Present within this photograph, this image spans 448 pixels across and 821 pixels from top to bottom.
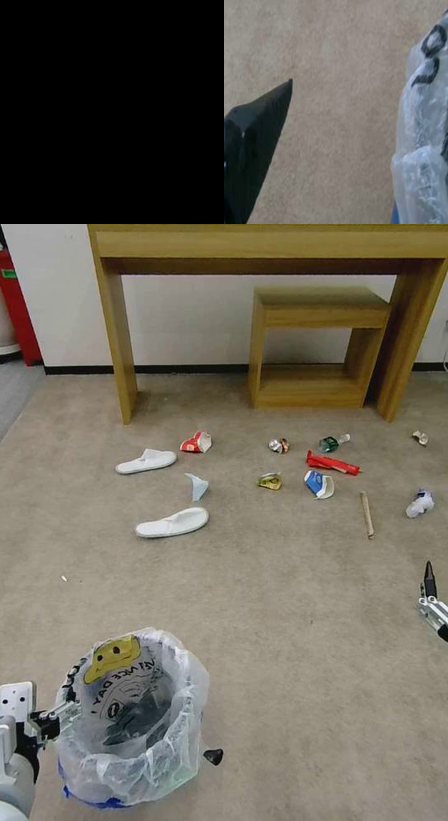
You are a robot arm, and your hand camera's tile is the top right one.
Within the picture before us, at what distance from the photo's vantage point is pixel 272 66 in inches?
20.97

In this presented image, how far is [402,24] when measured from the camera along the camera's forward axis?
47.1 cm

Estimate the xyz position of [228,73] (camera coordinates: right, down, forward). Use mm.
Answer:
(-246, -69, 560)

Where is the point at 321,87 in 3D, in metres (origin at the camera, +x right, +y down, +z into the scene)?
(-0.028, -0.039, 0.482)

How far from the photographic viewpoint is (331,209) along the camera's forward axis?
15.89 inches

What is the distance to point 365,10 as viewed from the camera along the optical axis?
1.674 feet

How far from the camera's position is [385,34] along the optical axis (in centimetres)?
47.8

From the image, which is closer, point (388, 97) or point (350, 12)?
point (388, 97)

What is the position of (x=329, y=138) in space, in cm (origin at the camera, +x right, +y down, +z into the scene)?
(-1.1, 3.7, 44.3)

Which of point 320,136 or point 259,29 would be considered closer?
point 320,136

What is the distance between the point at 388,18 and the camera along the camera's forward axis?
486mm

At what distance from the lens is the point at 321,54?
50.7 centimetres

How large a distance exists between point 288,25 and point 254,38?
0.289 ft

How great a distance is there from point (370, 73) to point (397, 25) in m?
0.10

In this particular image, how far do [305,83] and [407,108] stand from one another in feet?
1.18

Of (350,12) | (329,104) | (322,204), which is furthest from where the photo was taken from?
(350,12)

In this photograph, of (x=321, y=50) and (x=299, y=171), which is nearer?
(x=299, y=171)

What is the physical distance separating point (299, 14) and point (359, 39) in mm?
169

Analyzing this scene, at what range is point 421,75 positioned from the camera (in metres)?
0.15

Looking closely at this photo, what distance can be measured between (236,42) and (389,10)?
1.246 ft

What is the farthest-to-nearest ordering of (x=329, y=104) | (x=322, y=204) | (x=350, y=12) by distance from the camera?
1. (x=350, y=12)
2. (x=329, y=104)
3. (x=322, y=204)

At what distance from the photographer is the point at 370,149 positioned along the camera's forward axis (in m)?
0.42

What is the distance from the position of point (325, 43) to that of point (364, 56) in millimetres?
97
